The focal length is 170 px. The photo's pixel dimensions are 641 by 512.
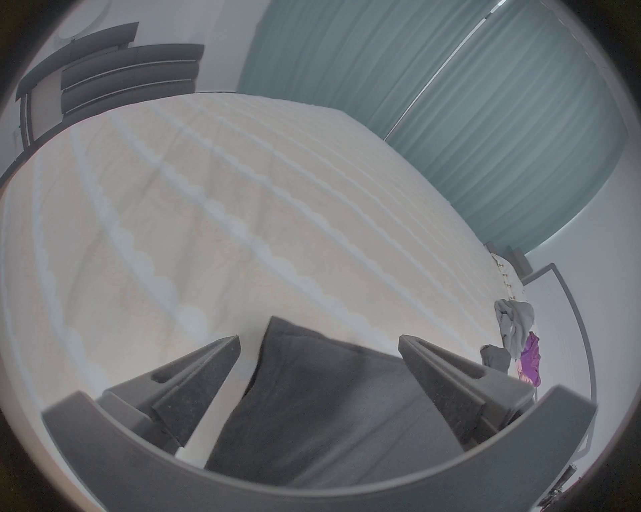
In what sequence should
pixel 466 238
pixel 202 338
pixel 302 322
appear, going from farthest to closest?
pixel 466 238
pixel 302 322
pixel 202 338

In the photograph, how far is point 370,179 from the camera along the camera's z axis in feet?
1.143

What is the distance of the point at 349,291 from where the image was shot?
0.545 ft

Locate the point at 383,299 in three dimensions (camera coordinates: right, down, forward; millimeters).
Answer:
(71, 48, 183)

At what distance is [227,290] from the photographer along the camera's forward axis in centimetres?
11.5

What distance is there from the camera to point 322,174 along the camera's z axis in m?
0.263

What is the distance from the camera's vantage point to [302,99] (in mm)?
1201

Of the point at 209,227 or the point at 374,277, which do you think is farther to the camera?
the point at 374,277

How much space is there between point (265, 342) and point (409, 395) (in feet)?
0.459

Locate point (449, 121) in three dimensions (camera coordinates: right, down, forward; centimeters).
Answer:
(93.5, -96.8, 85.1)

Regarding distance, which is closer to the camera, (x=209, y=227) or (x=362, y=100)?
(x=209, y=227)

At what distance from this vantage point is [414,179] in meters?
0.653

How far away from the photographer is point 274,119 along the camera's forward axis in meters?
0.319

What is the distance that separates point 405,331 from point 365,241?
4.77 inches

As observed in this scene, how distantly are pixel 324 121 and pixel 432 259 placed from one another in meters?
0.534

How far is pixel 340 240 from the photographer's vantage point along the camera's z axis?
7.82 inches

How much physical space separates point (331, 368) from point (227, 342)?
7.2cm

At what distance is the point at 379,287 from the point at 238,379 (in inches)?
6.39

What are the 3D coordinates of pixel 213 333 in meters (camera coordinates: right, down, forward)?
(-0.069, 0.050, 0.096)

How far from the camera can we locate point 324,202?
223 millimetres

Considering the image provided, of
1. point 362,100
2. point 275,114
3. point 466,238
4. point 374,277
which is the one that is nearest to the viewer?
point 374,277

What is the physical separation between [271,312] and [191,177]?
160mm

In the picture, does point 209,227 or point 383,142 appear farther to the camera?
point 383,142
